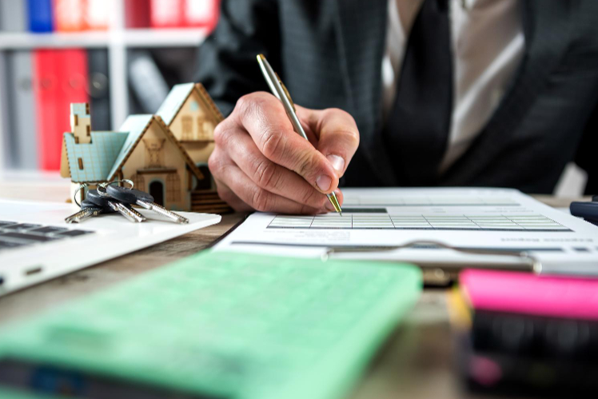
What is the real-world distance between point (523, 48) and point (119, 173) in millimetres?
807

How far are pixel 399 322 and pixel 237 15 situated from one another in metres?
1.00

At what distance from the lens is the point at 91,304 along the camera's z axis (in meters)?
0.24

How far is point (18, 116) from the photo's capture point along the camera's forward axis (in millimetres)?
1785

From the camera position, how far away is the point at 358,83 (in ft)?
3.35

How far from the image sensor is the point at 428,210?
598 mm

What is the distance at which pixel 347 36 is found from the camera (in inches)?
40.6

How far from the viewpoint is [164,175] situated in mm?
611

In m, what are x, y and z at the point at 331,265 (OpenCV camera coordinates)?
(0.02, 0.04, 0.32)

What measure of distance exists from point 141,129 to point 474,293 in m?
0.46

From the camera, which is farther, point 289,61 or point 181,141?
point 289,61

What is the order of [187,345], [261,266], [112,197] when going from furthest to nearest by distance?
[112,197]
[261,266]
[187,345]

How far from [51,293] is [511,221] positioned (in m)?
0.40

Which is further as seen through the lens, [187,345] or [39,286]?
[39,286]

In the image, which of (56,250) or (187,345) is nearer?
(187,345)

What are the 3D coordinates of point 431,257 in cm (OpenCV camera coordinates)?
(9, 4, 36)

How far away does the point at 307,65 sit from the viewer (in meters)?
1.13

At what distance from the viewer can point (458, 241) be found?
0.41 m

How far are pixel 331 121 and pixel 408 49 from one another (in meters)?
0.42

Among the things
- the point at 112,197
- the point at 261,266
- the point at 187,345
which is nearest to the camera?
the point at 187,345

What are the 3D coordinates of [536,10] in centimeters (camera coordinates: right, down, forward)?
(43, -34, 100)

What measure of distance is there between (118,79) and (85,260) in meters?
1.48

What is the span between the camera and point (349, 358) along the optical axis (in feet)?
0.66
